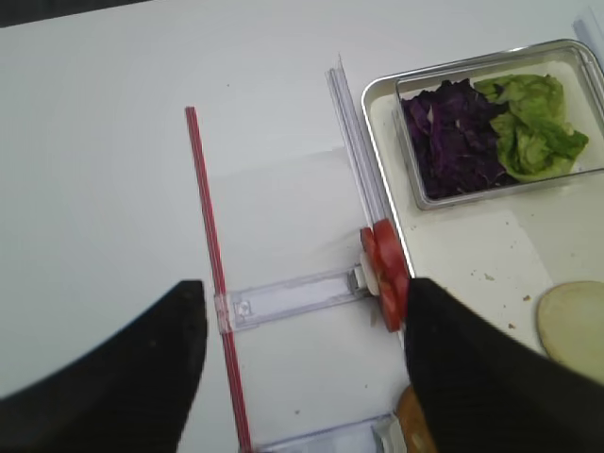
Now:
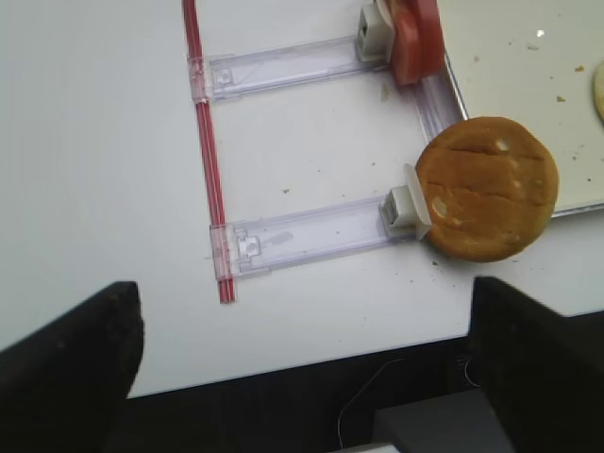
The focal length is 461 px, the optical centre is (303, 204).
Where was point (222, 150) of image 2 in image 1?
[245, 375]
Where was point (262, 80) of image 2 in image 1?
[275, 309]
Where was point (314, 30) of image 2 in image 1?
[315, 261]
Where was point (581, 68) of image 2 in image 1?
[528, 297]
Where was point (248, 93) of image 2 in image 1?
[264, 322]
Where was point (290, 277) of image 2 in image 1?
out of view
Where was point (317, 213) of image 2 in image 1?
[323, 432]
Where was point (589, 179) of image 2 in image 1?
hidden
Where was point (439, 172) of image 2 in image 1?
[417, 414]
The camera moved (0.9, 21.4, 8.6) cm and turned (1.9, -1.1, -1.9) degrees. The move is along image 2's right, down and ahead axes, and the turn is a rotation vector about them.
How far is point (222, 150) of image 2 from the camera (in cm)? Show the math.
In image 1: (245, 375)
Lens distortion: small
Corrected for the turn = (245, 375) rotated by (-1.9, 1.1, 1.9) degrees = (247, 390)
Parallax in y = 390 - 150 = 240 px
Pixels from centre = 390 - 204 = 186 px
Depth = (focal length * move down - pixels from centre * move ahead) / parallax = (461 * 21.4 - 186 * 8.6) / 240 = (9865.4 - 1599.6) / 240 = 8265.8 / 240 = 34.4 cm
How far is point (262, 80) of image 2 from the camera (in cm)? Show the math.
In image 1: (275, 309)
Lens distortion: small
Corrected for the turn = (275, 309) rotated by (-1.9, 1.1, 1.9) degrees = (280, 324)
Parallax in y = 324 - 80 = 244 px
Pixels from centre = 324 - 204 = 120 px
Depth = (focal length * move down - pixels from centre * move ahead) / parallax = (461 * 21.4 - 120 * 8.6) / 244 = (9865.4 - 1032) / 244 = 8833.4 / 244 = 36.2 cm
